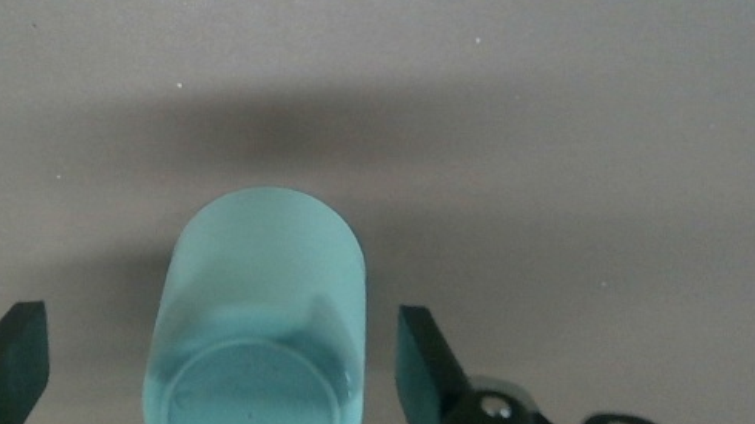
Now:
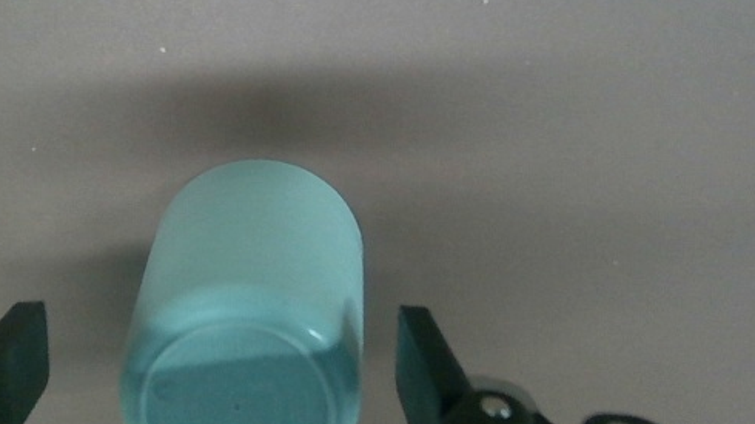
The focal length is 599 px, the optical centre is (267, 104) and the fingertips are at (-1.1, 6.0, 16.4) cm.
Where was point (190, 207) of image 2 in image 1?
[205, 231]
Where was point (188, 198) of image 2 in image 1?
[204, 222]
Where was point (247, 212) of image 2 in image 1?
[259, 236]
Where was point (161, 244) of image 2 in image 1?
[179, 265]
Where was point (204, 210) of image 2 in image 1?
[219, 234]
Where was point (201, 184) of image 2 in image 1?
[215, 208]
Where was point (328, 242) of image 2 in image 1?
[333, 265]
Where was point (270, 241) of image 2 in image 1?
[281, 263]
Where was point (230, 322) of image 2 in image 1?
[243, 338]
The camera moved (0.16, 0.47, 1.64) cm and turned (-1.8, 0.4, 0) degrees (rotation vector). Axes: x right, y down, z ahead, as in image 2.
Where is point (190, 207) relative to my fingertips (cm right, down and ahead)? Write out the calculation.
In image 1: (205, 231)
Lens distortion: small
Without the rotation = (205, 231) rotated by (1.8, -0.4, 0) degrees = (201, 212)
Shift in x = 201 - 190 = 11 px
Pixels from centre = 201 - 267 = -66 px
Depth = (focal length · move right - pixels from centre · move ahead) / shift = (599 · 0.16 - (-66) · 1.64) / 11 = (95.84 - (-108.24)) / 11 = 204.08 / 11 = 18.6 cm
Right of the camera = (x - centre x) · depth / focal length = (190 - 267) · 18.6 / 599 = -2.4 cm
Down from the camera = (y - centre y) · depth / focal length = (207 - 104) · 18.6 / 599 = 3.2 cm
Offset = (right, down, depth) - fingertips = (-2.4, 3.2, 18.6) - (-1.1, 6.0, 16.4) = (-1.3, -2.8, 2.2) cm
Would closing now pinch that exact spot? no
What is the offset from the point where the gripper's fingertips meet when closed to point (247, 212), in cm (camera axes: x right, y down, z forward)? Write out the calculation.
In image 1: (259, 236)
Lens distortion: small
Without the rotation = (259, 236) rotated by (1.8, -0.4, 0) degrees = (255, 216)
Shift in x = 255 - 247 = 8 px, too small to triangulate
Estimated depth ≈ 16.2 cm
Right of the camera = (x - centre x) · depth / focal length = (247 - 267) · 16.2 / 599 = -0.5 cm
Down from the camera = (y - centre y) · depth / focal length = (212 - 104) · 16.2 / 599 = 2.9 cm
Offset = (right, down, depth) - fingertips = (-0.5, 2.9, 16.2) - (-1.1, 6.0, 16.4) = (0.6, -3.1, -0.2) cm
Would closing now pinch that exact spot? no
